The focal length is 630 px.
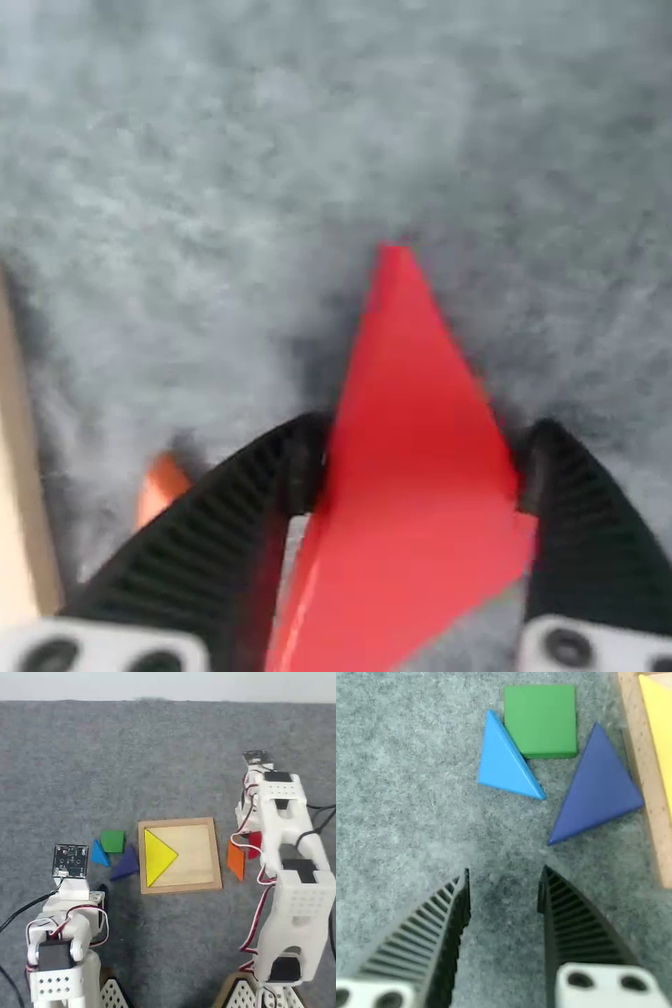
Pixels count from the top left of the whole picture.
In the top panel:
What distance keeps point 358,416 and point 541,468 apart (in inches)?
1.25

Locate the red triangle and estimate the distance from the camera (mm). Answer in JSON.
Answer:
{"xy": [400, 349], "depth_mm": 100}

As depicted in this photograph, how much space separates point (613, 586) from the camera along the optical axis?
8.1cm

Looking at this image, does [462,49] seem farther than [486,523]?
No

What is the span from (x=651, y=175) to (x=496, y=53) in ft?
0.10

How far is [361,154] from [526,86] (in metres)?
0.03

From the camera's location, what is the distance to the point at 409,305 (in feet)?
0.33

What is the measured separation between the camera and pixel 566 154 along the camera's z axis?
9.2 cm

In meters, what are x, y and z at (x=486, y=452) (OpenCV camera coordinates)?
(0.026, 0.020, 0.107)

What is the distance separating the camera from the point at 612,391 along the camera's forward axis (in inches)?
4.14

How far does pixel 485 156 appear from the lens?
9.4cm

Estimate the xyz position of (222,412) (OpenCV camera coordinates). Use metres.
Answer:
(-0.020, 0.014, 0.115)

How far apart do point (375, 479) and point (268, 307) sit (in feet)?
0.12

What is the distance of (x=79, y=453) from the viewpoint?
0.399 ft

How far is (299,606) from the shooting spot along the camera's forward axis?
4.72 inches

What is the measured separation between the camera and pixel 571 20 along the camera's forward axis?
0.09m

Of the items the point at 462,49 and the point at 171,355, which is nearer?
the point at 462,49
